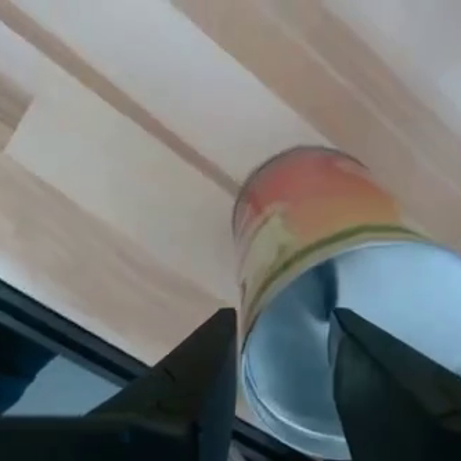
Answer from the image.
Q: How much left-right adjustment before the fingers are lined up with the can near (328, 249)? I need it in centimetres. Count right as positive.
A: 1.1
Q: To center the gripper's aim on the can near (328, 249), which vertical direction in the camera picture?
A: up
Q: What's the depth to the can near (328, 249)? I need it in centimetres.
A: 10.6
